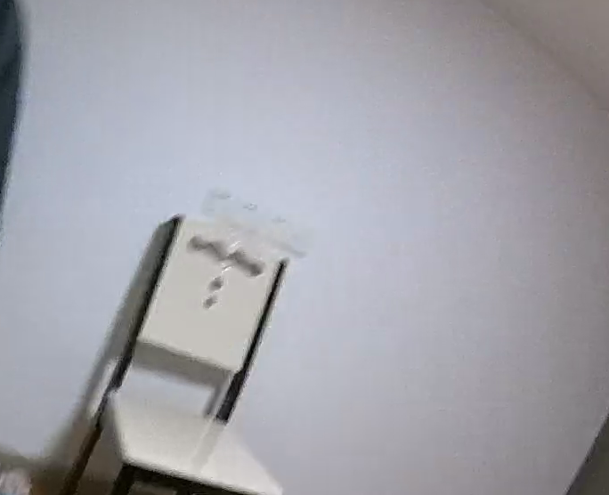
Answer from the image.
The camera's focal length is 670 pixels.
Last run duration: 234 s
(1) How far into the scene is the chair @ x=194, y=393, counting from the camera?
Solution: 1.9m
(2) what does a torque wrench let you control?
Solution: It lets you control how tightly a bolt or nut is turned.
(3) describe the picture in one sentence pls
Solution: A tilted, slightly blurry view shows a pale chair with a dark frame standing against a plain light wall.
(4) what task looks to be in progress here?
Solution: No clear task is visible, as nothing is being gripped or moved in view.
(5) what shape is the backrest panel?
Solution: Roughly rectangular
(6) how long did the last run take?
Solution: The last run took 234 seconds.
